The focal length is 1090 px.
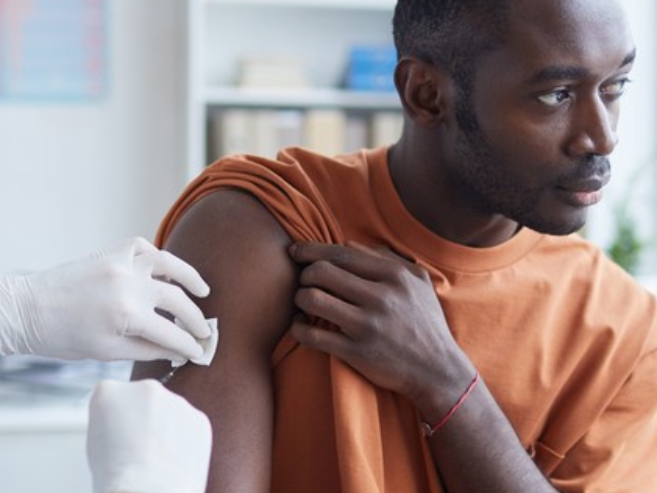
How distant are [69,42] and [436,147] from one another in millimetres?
2833

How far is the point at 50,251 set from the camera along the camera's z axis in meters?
3.91

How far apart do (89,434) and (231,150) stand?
9.17ft

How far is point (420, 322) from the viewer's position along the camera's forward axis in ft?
3.82

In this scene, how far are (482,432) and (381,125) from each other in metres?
2.68

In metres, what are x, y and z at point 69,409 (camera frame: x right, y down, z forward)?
(-0.53, 0.34, 2.25)

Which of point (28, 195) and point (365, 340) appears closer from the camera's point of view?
point (365, 340)

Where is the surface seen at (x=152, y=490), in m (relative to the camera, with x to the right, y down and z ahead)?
(-0.14, 0.19, 0.84)

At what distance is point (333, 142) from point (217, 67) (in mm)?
576

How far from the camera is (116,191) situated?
12.9 ft

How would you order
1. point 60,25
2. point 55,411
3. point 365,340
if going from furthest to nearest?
1. point 60,25
2. point 55,411
3. point 365,340

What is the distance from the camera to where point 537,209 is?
124 centimetres

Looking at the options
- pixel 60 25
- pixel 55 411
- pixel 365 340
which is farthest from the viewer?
pixel 60 25

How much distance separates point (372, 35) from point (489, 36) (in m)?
2.91

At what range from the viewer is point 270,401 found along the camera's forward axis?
1194 millimetres

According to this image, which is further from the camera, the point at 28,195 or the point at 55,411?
the point at 28,195

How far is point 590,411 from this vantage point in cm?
128

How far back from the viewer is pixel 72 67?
3883 mm

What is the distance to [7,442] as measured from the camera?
223cm

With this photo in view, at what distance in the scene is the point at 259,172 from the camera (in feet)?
4.13

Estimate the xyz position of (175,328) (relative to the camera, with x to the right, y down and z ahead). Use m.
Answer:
(-0.16, 0.09, 1.15)

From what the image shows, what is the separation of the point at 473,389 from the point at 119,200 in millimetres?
2951

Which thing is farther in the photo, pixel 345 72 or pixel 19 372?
pixel 345 72
